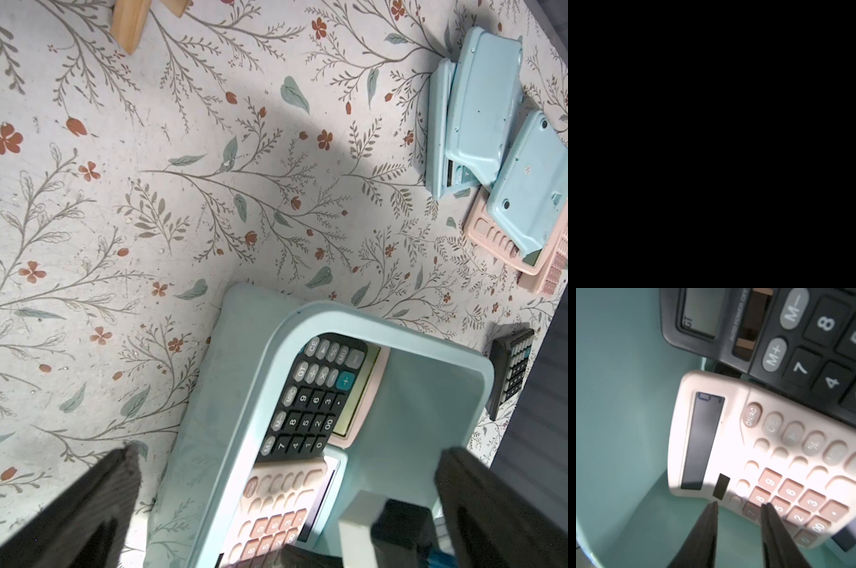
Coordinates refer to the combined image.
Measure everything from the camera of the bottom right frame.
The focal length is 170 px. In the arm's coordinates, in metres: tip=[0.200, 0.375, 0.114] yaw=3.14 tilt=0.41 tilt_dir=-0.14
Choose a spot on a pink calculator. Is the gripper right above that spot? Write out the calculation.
Pink calculator: pixel (793, 464)
Spot straight below the gripper: (760, 471)
Offset right in the image ≈ 0.022 m
Offset up in the image ≈ 0.011 m
Image right, in the arm's axes = (cos(yaw), sin(yaw)) = (cos(3.14), sin(3.14)) = (-1.000, 0.002)
Image up, in the arm's axes = (-sin(yaw), cos(yaw)) = (-0.002, -1.000)
Move = offset right · image right + offset up · image up = 0.022 · (-1.000, 0.002) + 0.011 · (-0.002, -1.000) = (-0.022, -0.011) m
Target = tip + move = (0.200, 0.375) + (-0.022, -0.011) = (0.178, 0.364) m
Distance to move = √((-0.022)² + (-0.011)²) = 0.025 m
Lined up (within 0.02 m)? 0.025 ≥ 0.02, so no
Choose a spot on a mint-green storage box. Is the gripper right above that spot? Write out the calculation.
Mint-green storage box: pixel (587, 399)
Spot straight below the gripper: (760, 471)
Offset right in the image ≈ -0.068 m
Offset up in the image ≈ 0.060 m
Image right, in the arm's axes = (cos(yaw), sin(yaw)) = (cos(3.14), sin(3.14)) = (-1.000, 0.002)
Image up, in the arm's axes = (-sin(yaw), cos(yaw)) = (-0.002, -1.000)
Move = offset right · image right + offset up · image up = -0.068 · (-1.000, 0.002) + 0.060 · (-0.002, -1.000) = (0.068, -0.060) m
Target = tip + move = (0.200, 0.375) + (0.068, -0.060) = (0.268, 0.315) m
Distance to move = √(0.068² + (-0.060)²) = 0.091 m
Lined up (within 0.02 m)? 0.091 ≥ 0.02, so no
